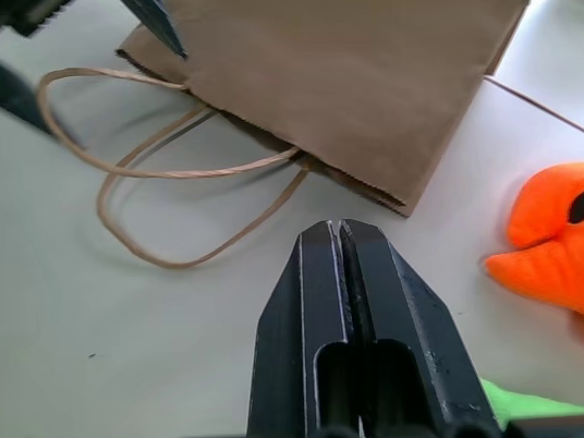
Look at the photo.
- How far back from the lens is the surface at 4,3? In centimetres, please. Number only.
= 17.8
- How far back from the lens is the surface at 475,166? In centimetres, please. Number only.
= 25.1
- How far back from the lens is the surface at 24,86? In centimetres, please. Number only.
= 18.4
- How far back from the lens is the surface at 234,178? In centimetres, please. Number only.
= 23.4
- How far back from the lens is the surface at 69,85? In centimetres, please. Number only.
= 26.2
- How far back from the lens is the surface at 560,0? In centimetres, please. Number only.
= 37.2
